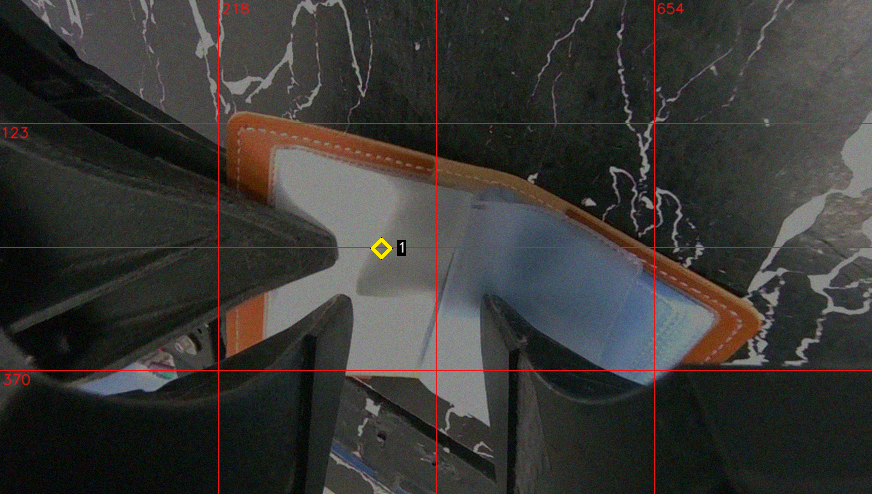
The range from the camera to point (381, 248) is 14.4 centimeters.
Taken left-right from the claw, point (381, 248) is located 1.0 centimeters to the left.
